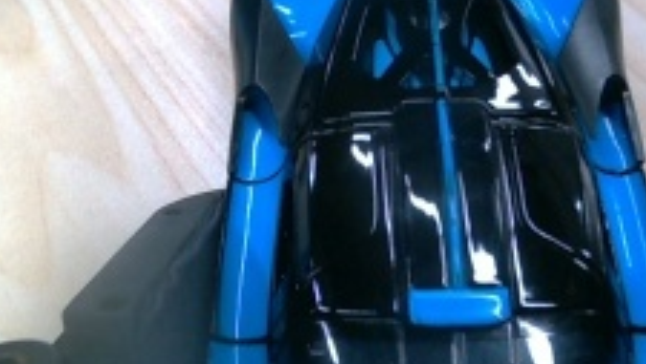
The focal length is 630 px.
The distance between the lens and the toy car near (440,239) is 7.7 centimetres.
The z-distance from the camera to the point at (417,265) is 7.6 centimetres.
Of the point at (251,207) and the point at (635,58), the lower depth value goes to the point at (251,207).
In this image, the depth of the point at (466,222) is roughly 7.7 centimetres.
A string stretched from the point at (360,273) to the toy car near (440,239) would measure 1.1 centimetres.
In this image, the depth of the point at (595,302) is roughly 7.3 centimetres.
